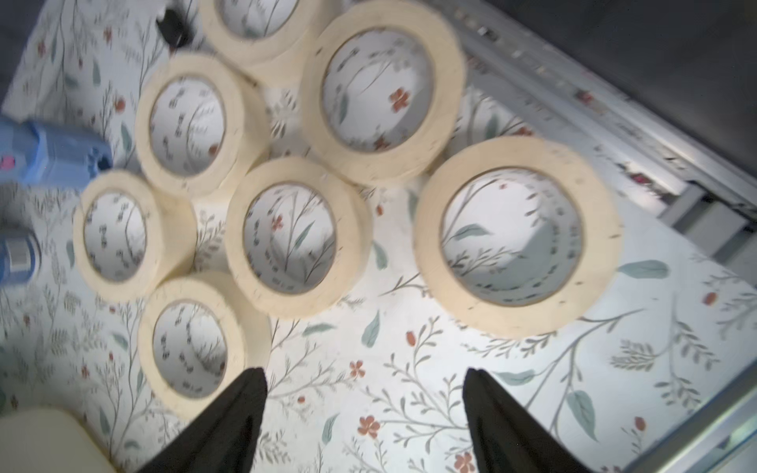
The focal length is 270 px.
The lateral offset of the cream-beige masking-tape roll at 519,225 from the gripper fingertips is 11.1 cm right.
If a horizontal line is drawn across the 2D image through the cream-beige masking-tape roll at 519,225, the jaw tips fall below it.
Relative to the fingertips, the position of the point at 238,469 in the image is lower.
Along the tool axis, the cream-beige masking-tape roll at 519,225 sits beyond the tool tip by 11.6 cm.
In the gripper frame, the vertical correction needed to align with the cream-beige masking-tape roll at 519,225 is 0.4 cm up.
